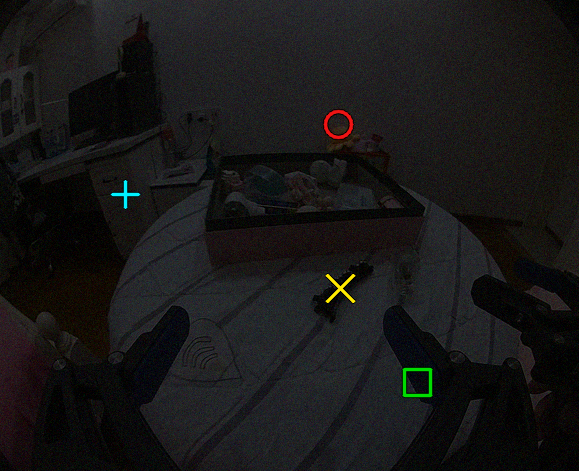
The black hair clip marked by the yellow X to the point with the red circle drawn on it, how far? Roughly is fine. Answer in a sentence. The vector from the black hair clip marked by the yellow X to the point with the red circle drawn on it has a length of 141 centimeters.
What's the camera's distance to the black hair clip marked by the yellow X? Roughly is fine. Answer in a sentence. From the viewpoint of this photo, the black hair clip marked by the yellow X is 23 centimeters away.
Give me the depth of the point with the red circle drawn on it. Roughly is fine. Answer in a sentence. Relative to the camera, the point with the red circle drawn on it sits at a depth of 138 centimeters.
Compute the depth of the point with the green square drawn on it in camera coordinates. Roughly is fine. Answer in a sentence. The camera sees the point with the green square drawn on it at a depth of 7 centimeters.
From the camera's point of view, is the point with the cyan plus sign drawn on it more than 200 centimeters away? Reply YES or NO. NO
